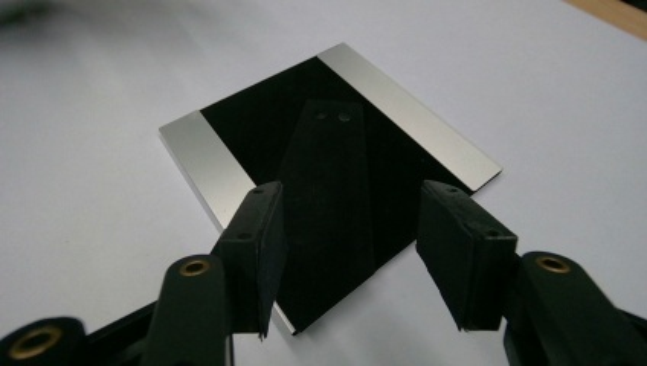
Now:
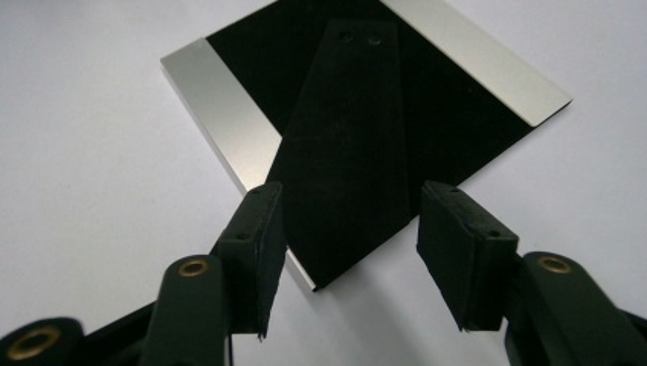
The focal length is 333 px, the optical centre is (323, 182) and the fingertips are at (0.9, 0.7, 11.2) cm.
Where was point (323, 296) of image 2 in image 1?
[302, 339]
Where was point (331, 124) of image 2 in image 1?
[309, 188]
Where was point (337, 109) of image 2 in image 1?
[314, 175]
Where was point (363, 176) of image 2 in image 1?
[335, 233]
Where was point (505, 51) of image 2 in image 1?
[450, 128]
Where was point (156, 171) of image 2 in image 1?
[151, 227]
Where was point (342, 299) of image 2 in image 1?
[318, 342]
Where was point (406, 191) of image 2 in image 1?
[371, 245]
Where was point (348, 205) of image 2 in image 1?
[322, 258]
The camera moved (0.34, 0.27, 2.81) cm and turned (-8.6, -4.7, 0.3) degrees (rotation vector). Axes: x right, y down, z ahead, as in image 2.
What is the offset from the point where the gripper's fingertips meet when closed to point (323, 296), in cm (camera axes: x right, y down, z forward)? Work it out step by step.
Match in image 1: (302, 339)
Lens distortion: small, but the point shifts too little to triangulate reliably
Depth: about 14.0 cm
Right of the camera = (x - centre x) * depth / focal length = (323 - 323) * 14.0 / 333 = 0.0 cm
Down from the camera = (y - centre y) * depth / focal length = (296 - 182) * 14.0 / 333 = 4.8 cm
From the fingertips = (right, down, depth) - fingertips = (0.0, 4.8, 14.0) - (0.9, 0.7, 11.2) = (-0.9, 4.1, 2.8) cm
Would the fingertips close on that exact spot? no
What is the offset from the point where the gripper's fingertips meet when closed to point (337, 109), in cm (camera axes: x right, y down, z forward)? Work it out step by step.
Match in image 1: (314, 175)
Lens distortion: small, but the point shifts too little to triangulate reliably
Depth: about 16.9 cm
Right of the camera = (x - centre x) * depth / focal length = (337 - 323) * 16.9 / 333 = 0.7 cm
Down from the camera = (y - centre y) * depth / focal length = (109 - 182) * 16.9 / 333 = -3.7 cm
From the fingertips = (right, down, depth) - fingertips = (0.7, -3.7, 16.9) - (0.9, 0.7, 11.2) = (-0.2, -4.4, 5.7) cm
Would the fingertips close on that exact spot? no
